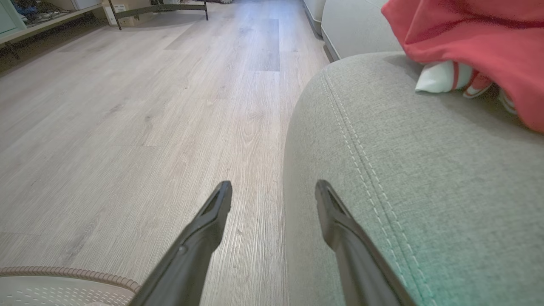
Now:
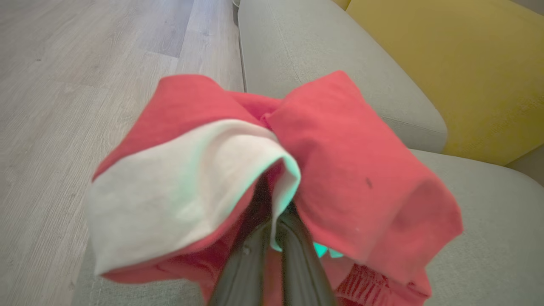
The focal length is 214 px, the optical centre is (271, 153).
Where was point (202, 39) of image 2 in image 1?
[294, 55]
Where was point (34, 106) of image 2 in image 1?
[190, 115]
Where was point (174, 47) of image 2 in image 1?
[273, 65]
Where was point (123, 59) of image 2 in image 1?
[240, 79]
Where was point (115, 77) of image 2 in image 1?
[238, 91]
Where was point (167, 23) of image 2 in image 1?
[263, 50]
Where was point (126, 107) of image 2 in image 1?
[250, 109]
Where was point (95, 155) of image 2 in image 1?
[237, 142]
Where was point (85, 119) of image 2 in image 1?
[224, 120]
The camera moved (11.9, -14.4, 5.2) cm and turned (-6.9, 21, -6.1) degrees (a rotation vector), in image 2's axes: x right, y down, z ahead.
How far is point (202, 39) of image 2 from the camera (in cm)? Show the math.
Match in image 1: (294, 55)
Lens distortion: small
With the camera's turn undone = (294, 55) rotated by (6.9, -21, 6.1) degrees = (226, 18)
Disparity in x = 226 − 202 = 24 px
Pixels from centre = 226 − 271 = -45 px
Depth = (focal length × move right − pixels from centre × move ahead) ÷ disparity = (214 × 11.9 − (-45) × 5.2) ÷ 24 = (2546.6 − (-234)) ÷ 24 = 2780.6 ÷ 24 = 115.9 cm
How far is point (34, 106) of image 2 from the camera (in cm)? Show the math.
Match in image 1: (190, 115)
Lens distortion: too large to triangulate
Estimated depth ≈ 57.6 cm
